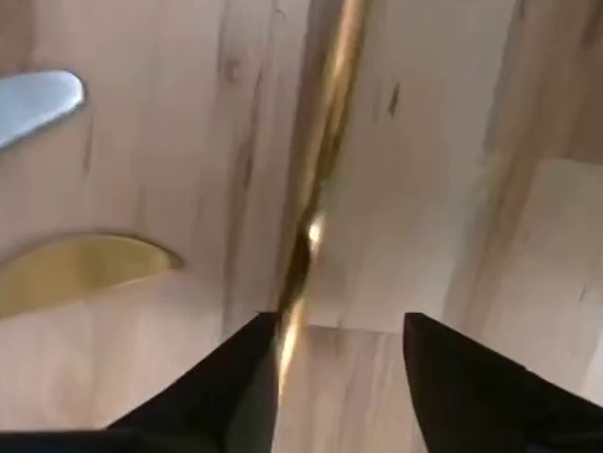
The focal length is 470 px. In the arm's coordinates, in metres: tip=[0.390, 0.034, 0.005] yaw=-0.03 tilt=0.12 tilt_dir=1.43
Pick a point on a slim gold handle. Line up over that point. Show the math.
Slim gold handle: pixel (316, 205)
Going straight down, the gripper lands at: (344, 310)
Offset right in the picture ≈ -0.007 m
Offset up in the picture ≈ 0.027 m
Picture right, in the arm's axes = (cos(yaw), sin(yaw)) = (cos(-0.03), sin(-0.03)) = (1.000, -0.030)
Picture up, in the arm's axes = (-sin(yaw), cos(yaw)) = (0.030, 1.000)
Move = offset right × picture right + offset up × picture up = -0.007 × (1.000, -0.030) + 0.027 × (0.030, 1.000) = (-0.006, 0.027) m
Target = tip + move = (0.390, 0.034) + (-0.006, 0.027) = (0.384, 0.061) m
Length of the move = √((-0.006)² + 0.027²) = 0.028 m
Lined up already (within 0.02 m)? 0.028 ≥ 0.02, so no
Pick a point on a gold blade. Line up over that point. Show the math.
Gold blade: pixel (31, 284)
Going straight down, the gripper lands at: (344, 310)
Offset right in the picture ≈ -0.075 m
Offset up in the picture ≈ 0.009 m
Picture right, in the arm's axes = (cos(yaw), sin(yaw)) = (cos(-0.03), sin(-0.03)) = (1.000, -0.030)
Picture up, in the arm's axes = (-sin(yaw), cos(yaw)) = (0.030, 1.000)
Move = offset right × picture right + offset up × picture up = -0.075 × (1.000, -0.030) + 0.009 × (0.030, 1.000) = (-0.075, 0.011) m
Target = tip + move = (0.390, 0.034) + (-0.075, 0.011) = (0.315, 0.045) m
Length of the move = √((-0.075)² + 0.011²) = 0.076 m
Lined up already (within 0.02 m)? 0.076 ≥ 0.02, so no
